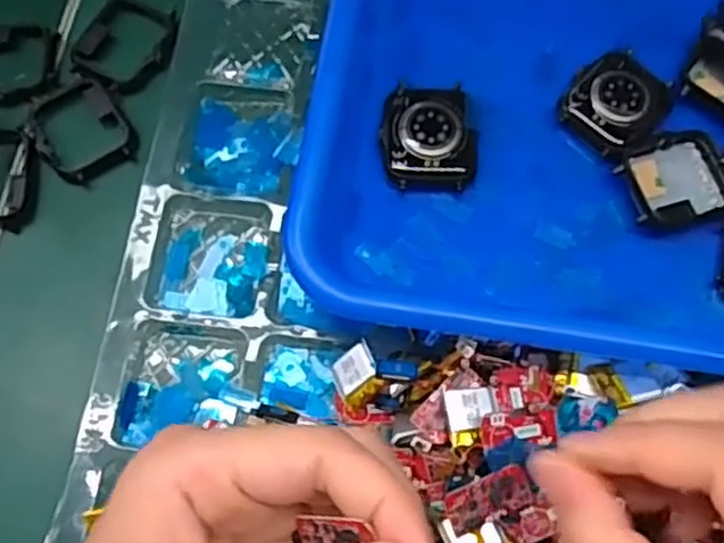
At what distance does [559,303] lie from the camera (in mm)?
284

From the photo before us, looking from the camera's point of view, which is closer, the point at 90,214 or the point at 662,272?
the point at 662,272

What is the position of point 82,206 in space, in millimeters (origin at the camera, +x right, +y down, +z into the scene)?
(-120, -28, 337)

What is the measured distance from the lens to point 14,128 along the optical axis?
34.3cm

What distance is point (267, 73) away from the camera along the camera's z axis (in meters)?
0.350

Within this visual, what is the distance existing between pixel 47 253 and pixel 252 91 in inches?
4.43

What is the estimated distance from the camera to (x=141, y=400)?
0.981 feet

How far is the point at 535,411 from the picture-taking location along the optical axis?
25.8 cm

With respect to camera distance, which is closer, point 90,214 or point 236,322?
point 236,322

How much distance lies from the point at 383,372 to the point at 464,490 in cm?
5.0

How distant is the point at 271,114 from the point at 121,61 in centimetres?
7.3

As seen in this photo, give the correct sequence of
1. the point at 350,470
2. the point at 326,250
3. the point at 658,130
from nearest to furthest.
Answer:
the point at 350,470
the point at 326,250
the point at 658,130

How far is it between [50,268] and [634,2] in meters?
0.276

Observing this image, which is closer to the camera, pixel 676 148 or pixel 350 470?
pixel 350 470

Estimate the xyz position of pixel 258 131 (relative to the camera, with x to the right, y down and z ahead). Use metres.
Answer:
(-0.044, -0.061, 0.337)

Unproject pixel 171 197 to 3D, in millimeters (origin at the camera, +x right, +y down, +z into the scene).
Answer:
(-78, -31, 321)

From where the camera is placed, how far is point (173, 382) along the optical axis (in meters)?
0.303

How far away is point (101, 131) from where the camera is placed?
0.342 meters

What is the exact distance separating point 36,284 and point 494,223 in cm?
19.1

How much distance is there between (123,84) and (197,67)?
3.4 cm

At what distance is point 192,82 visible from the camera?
13.17 inches

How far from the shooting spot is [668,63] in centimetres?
31.5

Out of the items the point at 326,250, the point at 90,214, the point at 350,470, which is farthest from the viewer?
the point at 90,214
